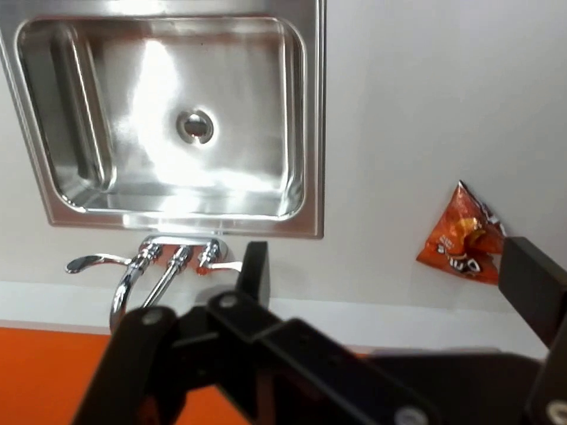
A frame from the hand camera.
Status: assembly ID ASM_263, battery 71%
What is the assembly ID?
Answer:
ASM_263
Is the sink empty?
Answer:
Yes, it is
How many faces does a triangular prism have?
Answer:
A triangular prism has five faces.
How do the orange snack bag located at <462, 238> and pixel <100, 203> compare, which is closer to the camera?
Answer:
the orange snack bag located at <462, 238>
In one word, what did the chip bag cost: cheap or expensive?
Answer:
Unknown
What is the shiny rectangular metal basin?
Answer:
A sink
